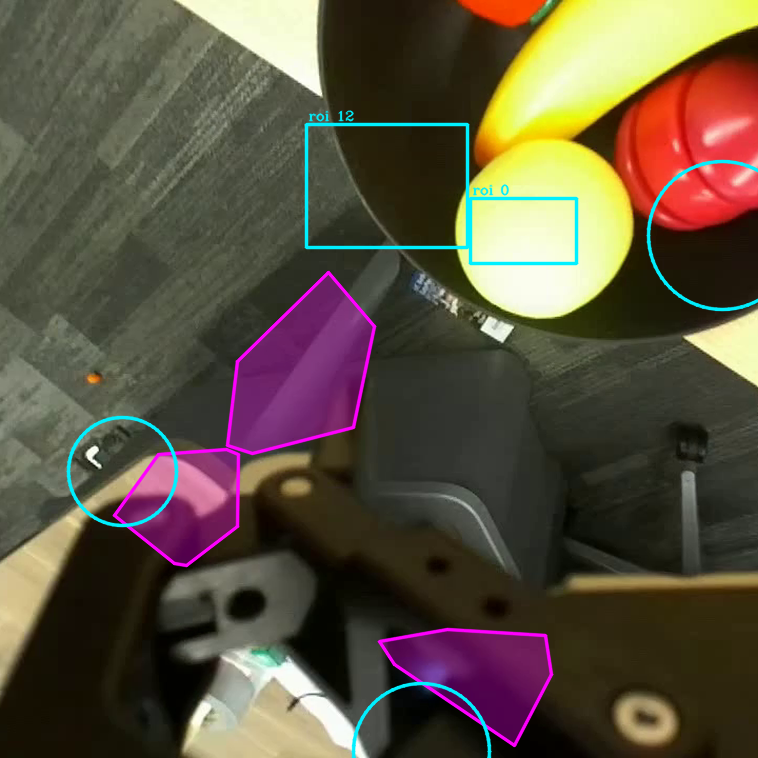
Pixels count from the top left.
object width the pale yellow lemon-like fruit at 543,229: 6.4cm
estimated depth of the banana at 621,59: 24.4cm
